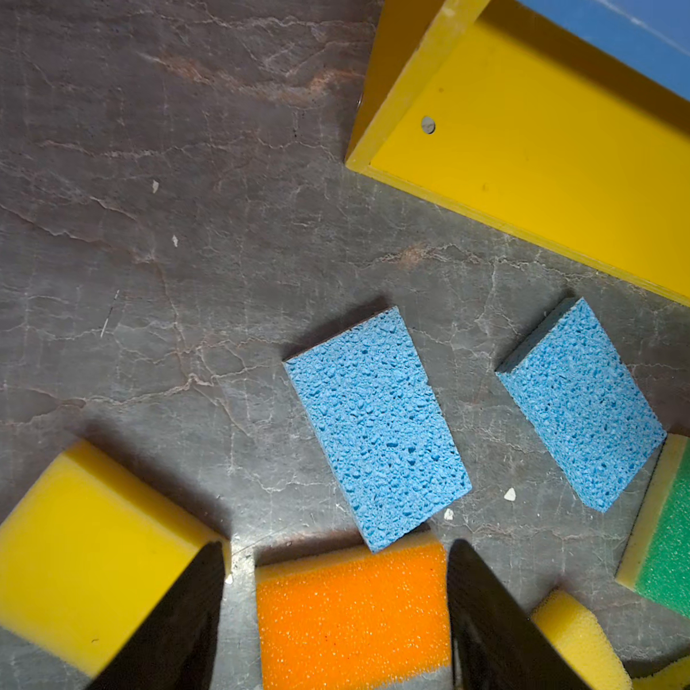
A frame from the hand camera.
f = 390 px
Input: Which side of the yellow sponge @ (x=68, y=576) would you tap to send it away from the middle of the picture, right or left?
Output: Right.
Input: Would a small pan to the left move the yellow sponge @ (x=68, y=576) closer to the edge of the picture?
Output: No.
